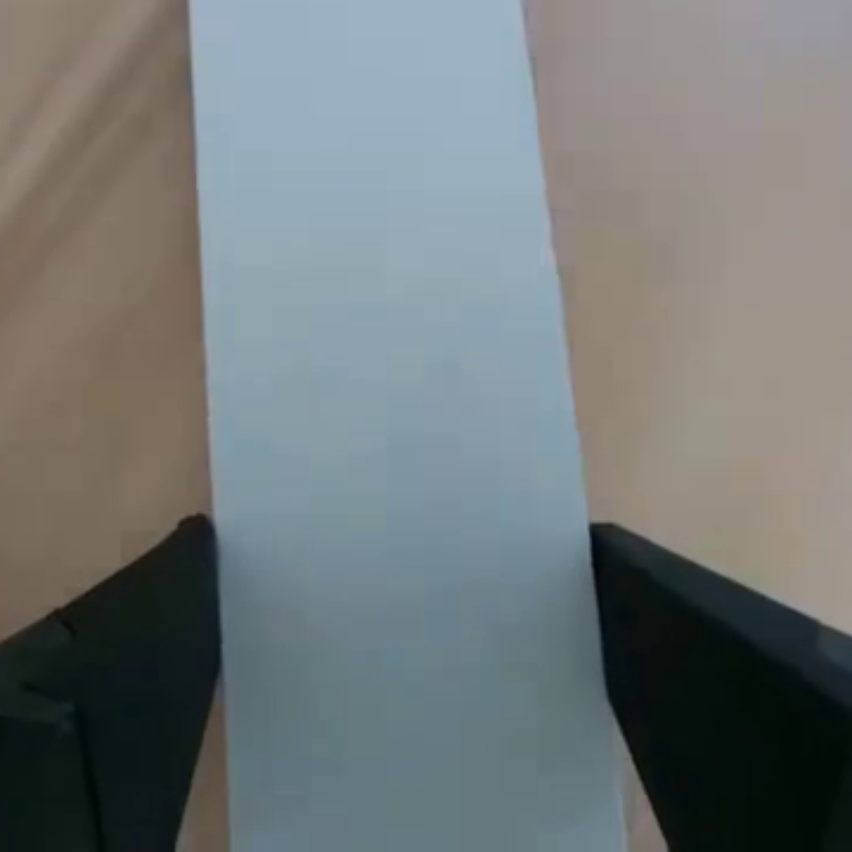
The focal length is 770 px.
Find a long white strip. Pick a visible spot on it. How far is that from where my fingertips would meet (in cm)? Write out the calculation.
Where the fingertips would meet: at (386, 564), depth ≈ 11.0 cm
Long white strip: at (422, 734), depth ≈ 10.4 cm
Ahead = object depth − fingertip depth = 10.4 − 11.0 = -0.6 cm
Right of the fingertips ≈ 0.4 cm
Down from the fingertips ≈ 2.2 cm
Distance = √(ahead² + right² + down²) = √((-0.6)² + 0.4² + 2.2²) = 2.3 cm
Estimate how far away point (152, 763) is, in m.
0.07
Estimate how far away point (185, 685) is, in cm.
8.2
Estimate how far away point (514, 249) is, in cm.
11.4
